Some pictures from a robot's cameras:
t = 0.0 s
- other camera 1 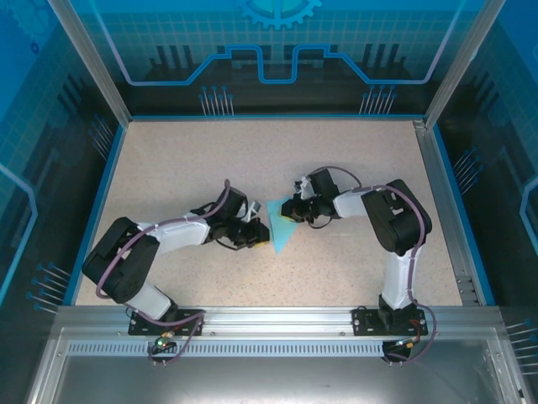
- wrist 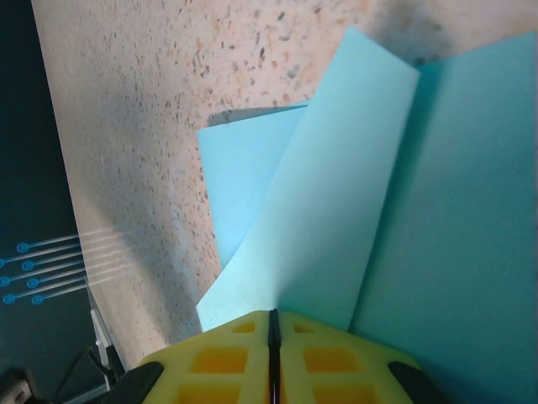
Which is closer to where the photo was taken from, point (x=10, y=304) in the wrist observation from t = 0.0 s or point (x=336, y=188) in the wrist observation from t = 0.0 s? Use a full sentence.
Comparing point (x=10, y=304) in the wrist observation from t = 0.0 s and point (x=336, y=188) in the wrist observation from t = 0.0 s, the smaller distance from the camera belongs to point (x=336, y=188) in the wrist observation from t = 0.0 s.

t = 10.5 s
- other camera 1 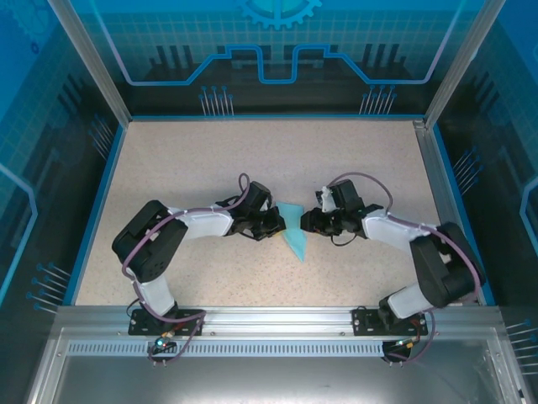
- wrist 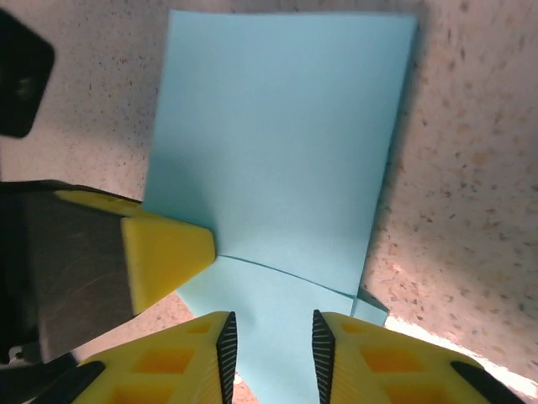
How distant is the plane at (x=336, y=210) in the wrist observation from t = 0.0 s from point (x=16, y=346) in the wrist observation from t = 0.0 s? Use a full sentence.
As the crow flies, point (x=16, y=346) in the wrist observation from t = 0.0 s to the plane at (x=336, y=210) in the wrist observation from t = 0.0 s is 79 cm.

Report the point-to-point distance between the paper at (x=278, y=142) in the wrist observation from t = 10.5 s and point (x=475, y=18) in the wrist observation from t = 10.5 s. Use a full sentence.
Going straight from the paper at (x=278, y=142) in the wrist observation from t = 10.5 s to point (x=475, y=18) in the wrist observation from t = 10.5 s covers 7 cm.

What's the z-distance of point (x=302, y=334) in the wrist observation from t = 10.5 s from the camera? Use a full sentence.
Relative to the camera, point (x=302, y=334) in the wrist observation from t = 10.5 s sits at a depth of 14 cm.

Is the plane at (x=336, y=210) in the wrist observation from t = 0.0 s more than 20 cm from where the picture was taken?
Nope.

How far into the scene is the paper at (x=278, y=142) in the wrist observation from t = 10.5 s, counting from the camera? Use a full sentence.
The distance between the camera and the paper at (x=278, y=142) in the wrist observation from t = 10.5 s comes out to 13 cm.

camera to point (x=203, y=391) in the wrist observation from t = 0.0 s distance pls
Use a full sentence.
By my estimate, point (x=203, y=391) in the wrist observation from t = 0.0 s is 6 cm from the camera.

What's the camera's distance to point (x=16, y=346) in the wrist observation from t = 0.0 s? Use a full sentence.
The depth at point (x=16, y=346) in the wrist observation from t = 0.0 s is 62 cm.

